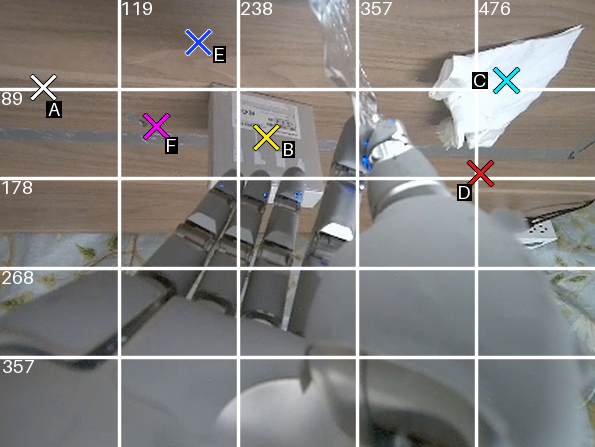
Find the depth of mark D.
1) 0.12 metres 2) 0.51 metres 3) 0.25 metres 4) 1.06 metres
2
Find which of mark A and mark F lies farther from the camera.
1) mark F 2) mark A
1
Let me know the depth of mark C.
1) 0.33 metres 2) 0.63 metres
1
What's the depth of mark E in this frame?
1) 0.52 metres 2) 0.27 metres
2
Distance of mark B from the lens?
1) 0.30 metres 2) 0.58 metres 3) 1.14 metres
1
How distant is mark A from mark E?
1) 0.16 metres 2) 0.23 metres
1
